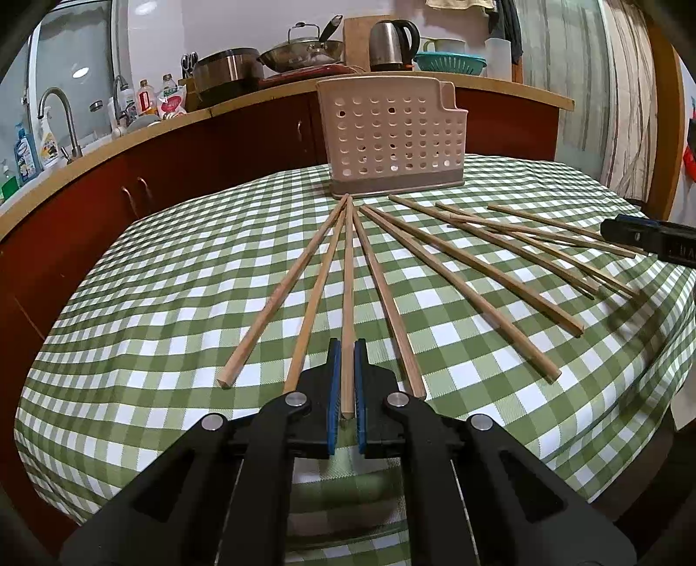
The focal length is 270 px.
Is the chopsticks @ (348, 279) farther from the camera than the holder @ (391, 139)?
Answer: No
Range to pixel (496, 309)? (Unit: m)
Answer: 0.155m
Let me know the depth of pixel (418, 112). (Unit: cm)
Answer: 25.4cm
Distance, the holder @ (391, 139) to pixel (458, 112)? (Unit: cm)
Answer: 9.9cm
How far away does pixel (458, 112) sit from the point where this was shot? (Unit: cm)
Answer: 26.1cm
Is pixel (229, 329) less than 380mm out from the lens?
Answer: Yes
